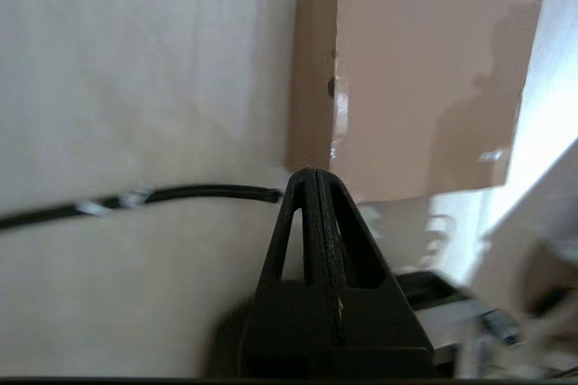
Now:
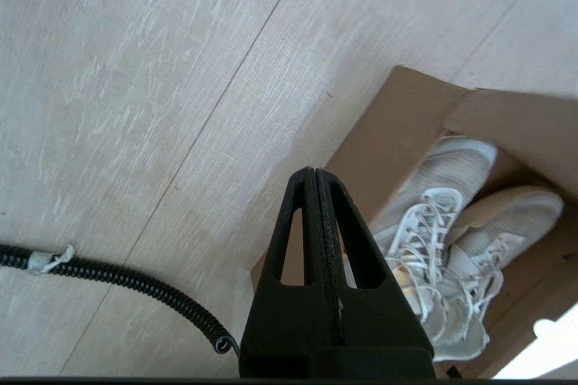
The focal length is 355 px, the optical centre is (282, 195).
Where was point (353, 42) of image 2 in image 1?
out of view
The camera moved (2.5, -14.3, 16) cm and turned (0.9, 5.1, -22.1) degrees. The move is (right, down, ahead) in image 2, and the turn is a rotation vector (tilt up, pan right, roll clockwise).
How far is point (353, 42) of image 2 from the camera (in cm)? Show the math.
Match in image 1: out of view, so can't triangulate
Depth by eye ≈ 32.5 cm
